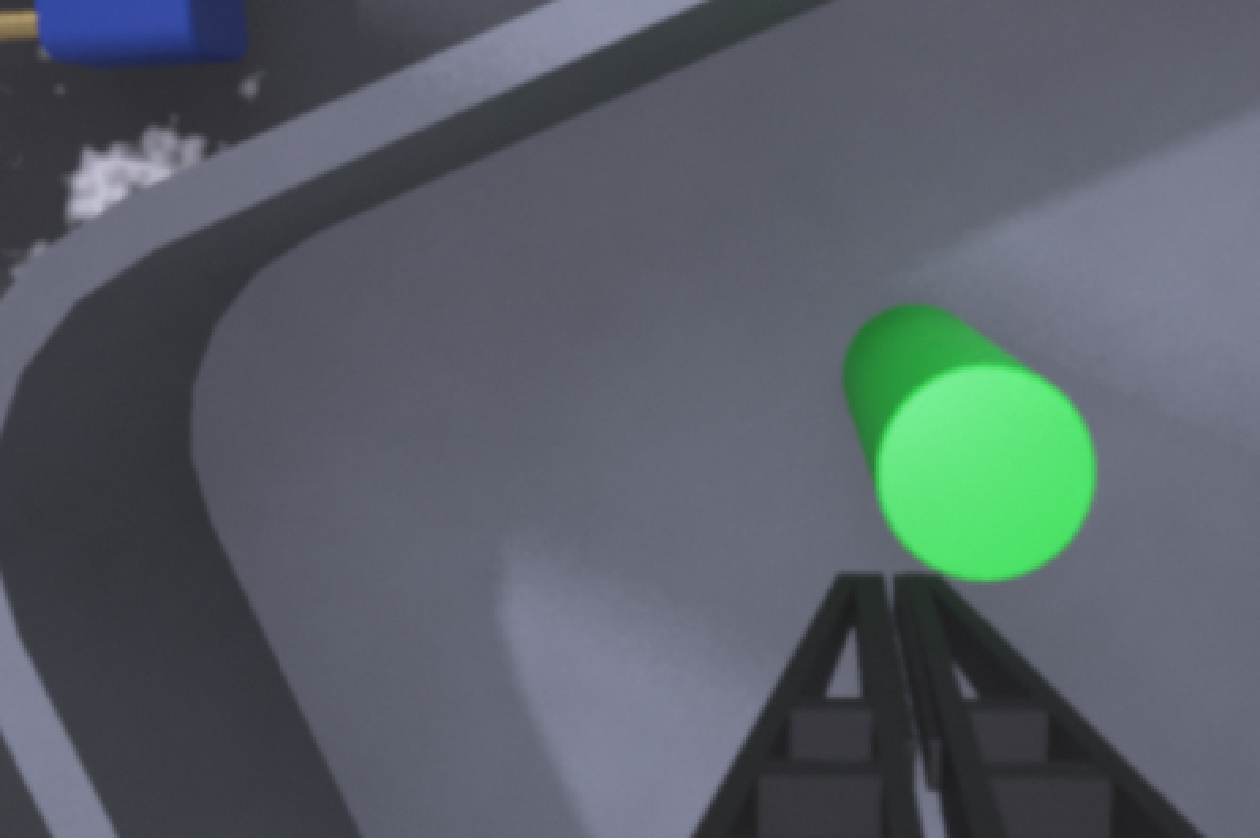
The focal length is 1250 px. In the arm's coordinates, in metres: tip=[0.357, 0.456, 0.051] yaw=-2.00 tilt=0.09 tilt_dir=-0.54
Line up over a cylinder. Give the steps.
Cylinder: at (964, 444)
Spot straight below the gripper: (842, 426)
Gap right in the picture ≈ 0.009 m
Gap up in the picture ≈ 0.012 m
Picture right, in the arm's axes = (cos(yaw), sin(yaw)) = (cos(-2.00), sin(-2.00)) = (-0.416, -0.909)
Picture up, in the arm's axes = (-sin(yaw), cos(yaw)) = (0.909, -0.416)
Move = gap right · picture right + gap up · picture up = 0.009 · (-0.416, -0.909) + 0.012 · (0.909, -0.416) = (0.007, -0.013) m
Goal = tip + move = (0.357, 0.456) + (0.007, -0.013) = (0.364, 0.443) m
Distance to move = √(0.007² + (-0.013)²) = 0.015 m
Lined up to begin with (within 0.02 m)? 0.015 < 0.02, so yes
